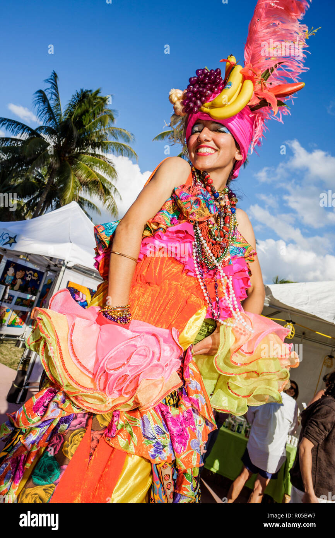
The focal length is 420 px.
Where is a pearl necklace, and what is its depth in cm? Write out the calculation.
Location: (223, 279)
Edges: (193, 224), (250, 332)
Size in pixels = sqrt((250 - 193)**2 + (332 - 224)**2) = 122 px
Real size ~ 36.9 cm
Depth = focal length * real size / size in pixels = 420 * 36.9 / 122 = 127.0 cm
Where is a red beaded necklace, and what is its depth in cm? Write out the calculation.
Location: (223, 220)
Edges: (209, 173), (212, 267)
Size in pixels = sqrt((212 - 209)**2 + (267 - 173)**2) = 94 px
Real size ~ 29.3 cm
Depth = focal length * real size / size in pixels = 420 * 29.3 / 94 = 130.9 cm
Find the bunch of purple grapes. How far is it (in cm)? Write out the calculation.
Location: (201, 89)
Edges: (184, 111), (217, 67)
Size in pixels = sqrt((217 - 184)**2 + (111 - 67)**2) = 55 px
Real size ~ 16.8 cm
Depth = focal length * real size / size in pixels = 420 * 16.8 / 55 = 128.3 cm
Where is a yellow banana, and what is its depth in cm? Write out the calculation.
Location: (233, 105)
Edges: (211, 117), (253, 89)
Size in pixels = sqrt((253 - 211)**2 + (117 - 89)**2) = 50 px
Real size ~ 15.1 cm
Depth = focal length * real size / size in pixels = 420 * 15.1 / 50 = 126.8 cm
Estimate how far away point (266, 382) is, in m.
1.212
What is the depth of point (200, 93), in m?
1.277
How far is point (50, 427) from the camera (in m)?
1.012
